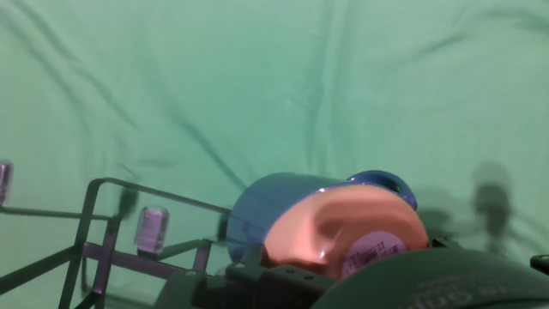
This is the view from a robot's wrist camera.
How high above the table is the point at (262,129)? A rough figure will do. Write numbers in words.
Zero centimetres
